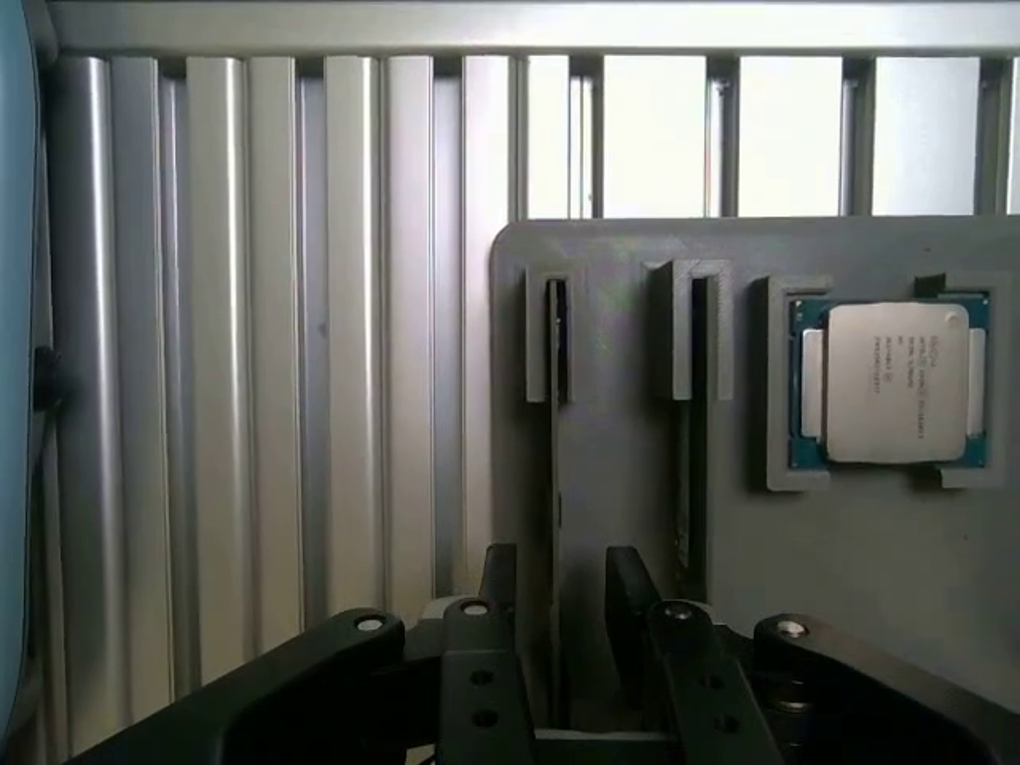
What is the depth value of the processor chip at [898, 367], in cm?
16.3 cm

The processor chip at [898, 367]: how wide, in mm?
38 mm

